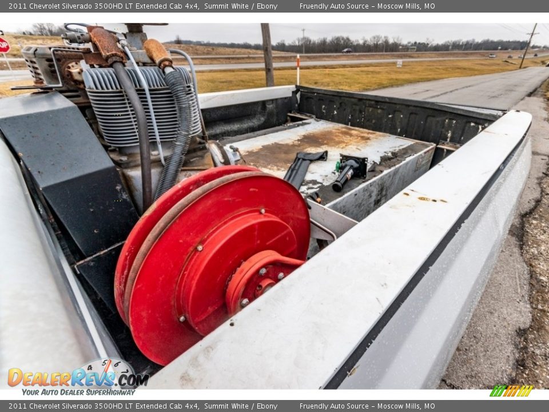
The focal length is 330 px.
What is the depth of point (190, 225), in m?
0.730
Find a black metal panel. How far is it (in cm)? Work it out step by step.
Position in the image: (394, 115)
Endpoints: (300, 102), (489, 124)
Size in the image = sqrt((489 - 300)^2 + (124 - 102)^2) = 190 px
True size ≈ 130.4 cm
Distance from the camera = focal length * true size / size in the image = 330 * 130.4 / 190 = 226.5 cm
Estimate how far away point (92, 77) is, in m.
0.888
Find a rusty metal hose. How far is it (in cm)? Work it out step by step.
Position in the image: (127, 86)
Endpoints: (102, 27), (151, 202)
Size in the image = sqrt((151 - 102)^2 + (202 - 27)^2) = 182 px
True size ≈ 50.1 cm
Distance from the camera = focal length * true size / size in the image = 330 * 50.1 / 182 = 90.8 cm
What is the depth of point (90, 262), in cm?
84.3
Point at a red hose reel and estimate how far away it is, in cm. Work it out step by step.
Position in the image: (207, 255)
Endpoints: (128, 324), (287, 183)
Size in the image = sqrt((287 - 128)^2 + (324 - 183)^2) = 213 px
True size ≈ 49.2 cm
Distance from the camera = focal length * true size / size in the image = 330 * 49.2 / 213 = 76.2 cm
